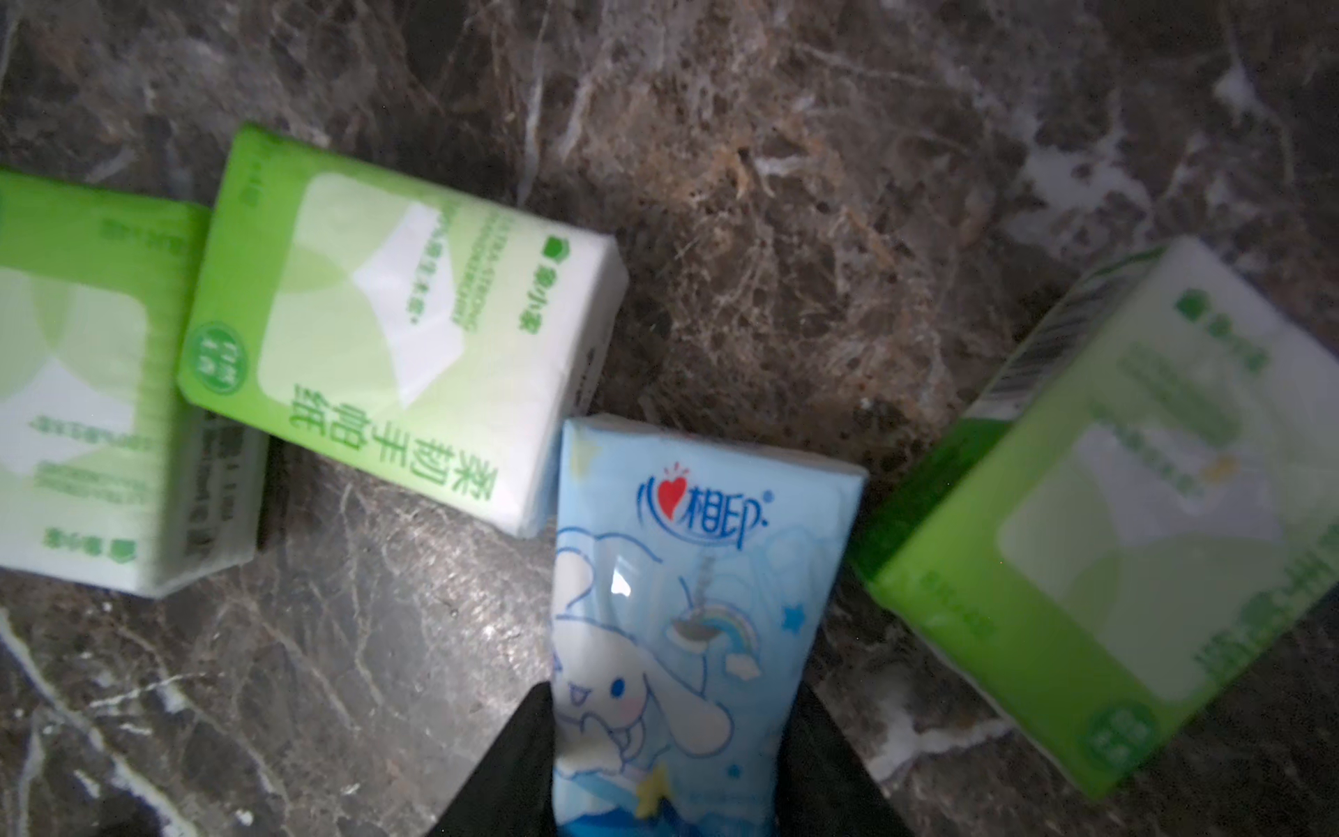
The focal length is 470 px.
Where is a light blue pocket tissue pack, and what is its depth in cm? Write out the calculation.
Position in the image: (696, 581)
Edges: (551, 620), (803, 667)
Size in pixels = √((803 - 551)² + (667 - 620)²) = 256 px
Real size ≈ 4.2 cm
Depth = focal length · real size / size in pixels = 470 · 4.2 / 256 = 7.7 cm
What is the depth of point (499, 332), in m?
0.080
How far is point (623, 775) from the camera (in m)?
0.079
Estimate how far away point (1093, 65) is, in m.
0.096
